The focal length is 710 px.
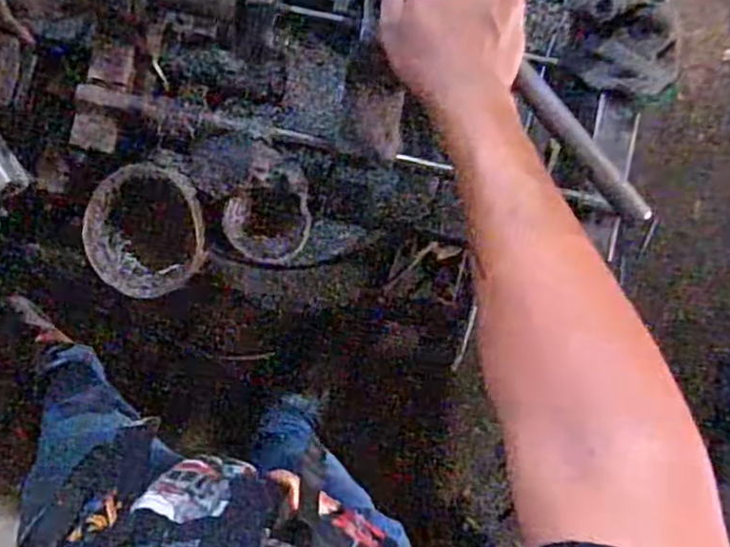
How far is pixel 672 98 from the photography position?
4.807 feet

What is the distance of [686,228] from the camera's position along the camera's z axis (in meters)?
1.487

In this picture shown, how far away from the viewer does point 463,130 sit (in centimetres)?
42.0

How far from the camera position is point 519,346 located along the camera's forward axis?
0.354 metres

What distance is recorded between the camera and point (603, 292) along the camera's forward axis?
0.359 metres

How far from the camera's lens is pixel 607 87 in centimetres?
69.5

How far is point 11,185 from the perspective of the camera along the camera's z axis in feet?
2.226

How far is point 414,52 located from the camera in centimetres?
45.1

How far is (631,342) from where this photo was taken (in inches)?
13.44

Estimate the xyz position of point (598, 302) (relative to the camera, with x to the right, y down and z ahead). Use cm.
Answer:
(11.1, 1.3, 35.4)
